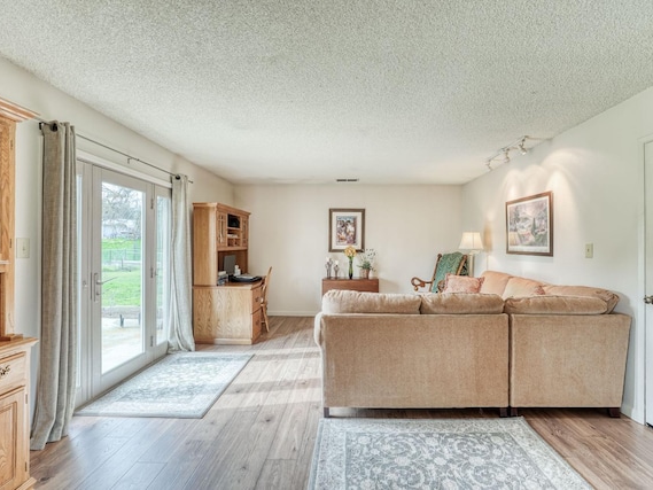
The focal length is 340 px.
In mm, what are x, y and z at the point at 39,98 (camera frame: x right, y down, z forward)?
(-1942, -998, 2398)

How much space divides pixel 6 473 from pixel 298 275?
472 centimetres

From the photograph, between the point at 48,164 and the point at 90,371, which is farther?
the point at 90,371

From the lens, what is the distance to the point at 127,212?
340cm

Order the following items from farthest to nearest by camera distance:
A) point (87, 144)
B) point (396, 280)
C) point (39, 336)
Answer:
point (396, 280)
point (87, 144)
point (39, 336)

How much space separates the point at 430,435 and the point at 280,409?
1.16 m

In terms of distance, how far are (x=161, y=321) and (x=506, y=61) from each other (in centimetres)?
424

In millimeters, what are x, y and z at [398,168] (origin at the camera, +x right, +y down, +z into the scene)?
(1035, -1091, 4769)

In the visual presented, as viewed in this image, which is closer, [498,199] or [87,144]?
[87,144]

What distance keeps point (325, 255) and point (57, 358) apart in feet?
14.1

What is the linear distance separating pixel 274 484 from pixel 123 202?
2.80m

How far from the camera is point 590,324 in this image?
2423 millimetres

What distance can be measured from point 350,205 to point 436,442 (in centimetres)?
450

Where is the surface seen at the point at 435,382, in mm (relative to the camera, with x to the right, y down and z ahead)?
(816, 1025, 2487)

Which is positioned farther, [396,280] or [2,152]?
[396,280]

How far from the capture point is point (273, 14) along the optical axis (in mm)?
1642

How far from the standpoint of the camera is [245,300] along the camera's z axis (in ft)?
14.8

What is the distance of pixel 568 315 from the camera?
2.45m

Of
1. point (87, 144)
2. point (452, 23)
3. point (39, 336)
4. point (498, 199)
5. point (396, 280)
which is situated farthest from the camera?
point (396, 280)

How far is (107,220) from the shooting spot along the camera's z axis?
3120 mm

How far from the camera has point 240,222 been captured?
224 inches

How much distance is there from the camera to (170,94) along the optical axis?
8.40ft

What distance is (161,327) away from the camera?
13.6 ft
